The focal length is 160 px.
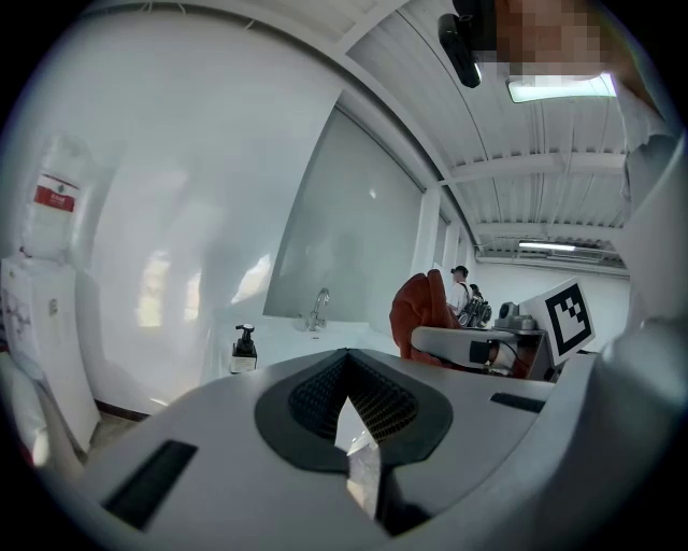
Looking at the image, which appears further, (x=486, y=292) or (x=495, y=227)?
(x=486, y=292)

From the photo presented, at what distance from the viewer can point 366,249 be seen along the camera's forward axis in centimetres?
148.6

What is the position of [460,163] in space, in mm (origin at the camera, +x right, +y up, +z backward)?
(1730, 1643, -1869)

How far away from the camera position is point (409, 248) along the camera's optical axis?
2.010 metres

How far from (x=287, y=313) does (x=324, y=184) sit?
99.1cm

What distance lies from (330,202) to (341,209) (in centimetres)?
11.2

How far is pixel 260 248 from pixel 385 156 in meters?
1.730

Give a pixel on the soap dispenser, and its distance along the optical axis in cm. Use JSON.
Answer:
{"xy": [245, 351], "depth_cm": 39.7}

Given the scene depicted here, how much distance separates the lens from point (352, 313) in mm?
1429

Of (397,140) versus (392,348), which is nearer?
(392,348)

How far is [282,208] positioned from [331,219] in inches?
18.39

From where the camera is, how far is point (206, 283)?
625mm

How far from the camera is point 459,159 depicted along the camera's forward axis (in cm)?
182.2

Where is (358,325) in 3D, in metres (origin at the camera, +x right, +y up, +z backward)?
(0.099, -0.418, -1.223)

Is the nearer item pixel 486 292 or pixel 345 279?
pixel 345 279

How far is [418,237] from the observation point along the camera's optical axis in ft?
7.060

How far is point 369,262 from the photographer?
152.8 centimetres

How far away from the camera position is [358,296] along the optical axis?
1464mm
